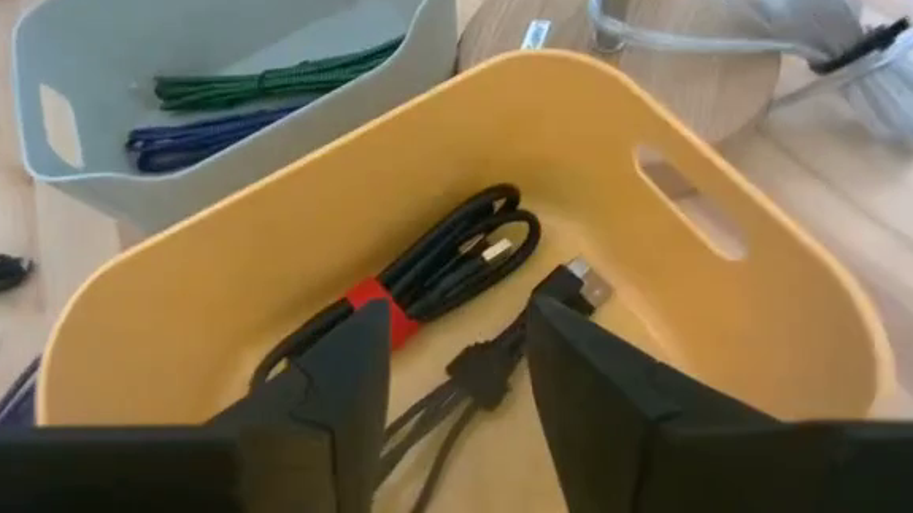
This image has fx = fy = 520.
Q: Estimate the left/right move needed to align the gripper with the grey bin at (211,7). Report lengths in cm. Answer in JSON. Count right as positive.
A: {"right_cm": -13.3}
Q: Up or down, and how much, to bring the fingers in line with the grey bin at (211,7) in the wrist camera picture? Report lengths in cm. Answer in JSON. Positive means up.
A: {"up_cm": 7.4}
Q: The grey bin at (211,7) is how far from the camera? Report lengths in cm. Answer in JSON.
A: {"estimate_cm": 30.8}
